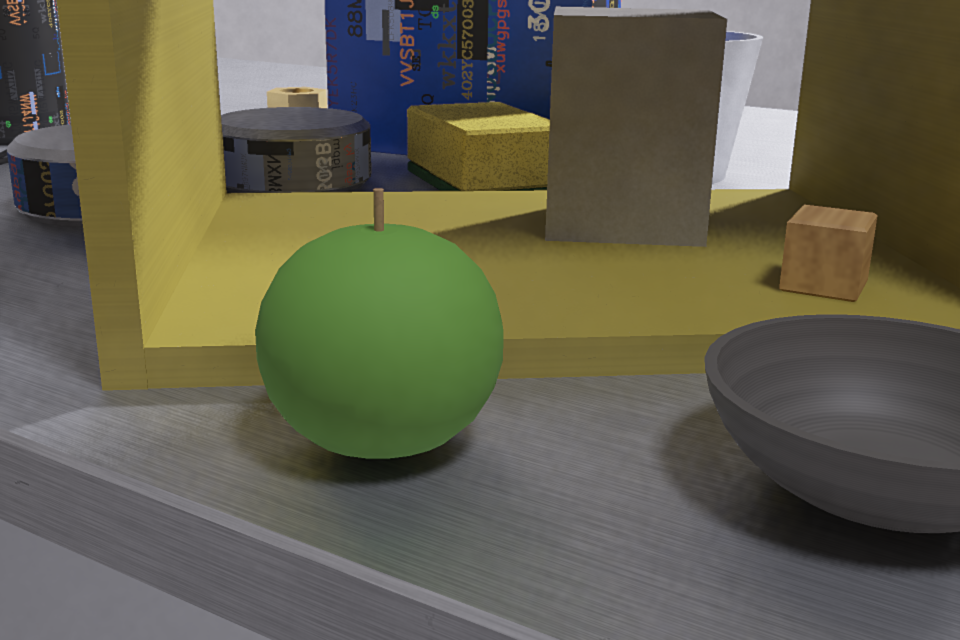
Operator: Quick one: point (369,245) or point (783,134), which is farther out from the camera?
Robot: point (783,134)
Operator: Distance from camera to the block at pixel (828,252): does it exceed 20 cm? Return a boolean.
Robot: True
Operator: camera-to-can at pixel (295,150) minus camera-to-point (747,281) (cm)?
Robot: 14.9
Operator: Which sits in front relative to the camera, point (771,271) or the sponge at pixel (478,147)?
Robot: point (771,271)
Operator: Which object lies further away from the lens, point (870,341) or point (804,299)?
Robot: point (804,299)
